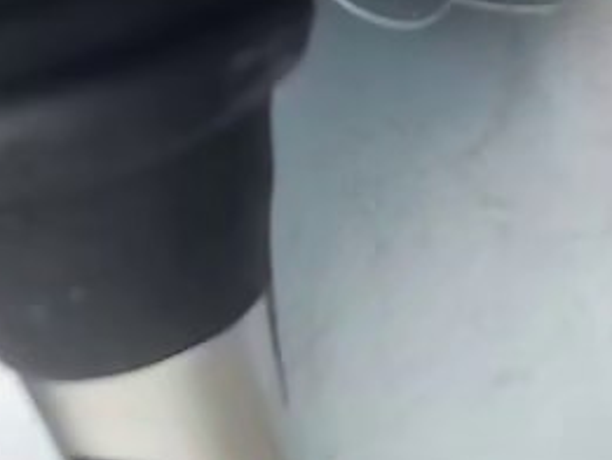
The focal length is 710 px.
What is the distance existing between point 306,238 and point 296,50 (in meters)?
0.03

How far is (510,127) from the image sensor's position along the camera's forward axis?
92 millimetres

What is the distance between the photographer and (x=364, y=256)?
8.7 centimetres

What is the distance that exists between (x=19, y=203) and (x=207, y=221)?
0.051ft

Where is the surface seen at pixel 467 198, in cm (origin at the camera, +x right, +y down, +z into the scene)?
(2.1, -0.4, 9.0)

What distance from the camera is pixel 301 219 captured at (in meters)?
0.09

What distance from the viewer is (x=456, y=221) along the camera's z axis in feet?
0.29

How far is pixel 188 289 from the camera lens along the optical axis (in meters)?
0.07

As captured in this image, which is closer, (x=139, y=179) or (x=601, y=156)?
(x=139, y=179)

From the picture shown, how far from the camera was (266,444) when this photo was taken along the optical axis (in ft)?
0.26

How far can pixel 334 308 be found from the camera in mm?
87

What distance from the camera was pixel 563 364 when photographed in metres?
0.09

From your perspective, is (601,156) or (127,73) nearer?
(127,73)

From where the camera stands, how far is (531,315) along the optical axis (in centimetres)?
9.0

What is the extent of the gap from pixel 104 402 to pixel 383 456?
0.122ft

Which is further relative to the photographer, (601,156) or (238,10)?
(601,156)

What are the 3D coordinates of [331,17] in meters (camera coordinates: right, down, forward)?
(0.003, -0.027, 0.091)

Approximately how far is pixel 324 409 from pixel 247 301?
0.02 meters

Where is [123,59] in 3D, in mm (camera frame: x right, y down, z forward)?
(-14, -13, 54)

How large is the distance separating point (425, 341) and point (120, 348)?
4.0cm
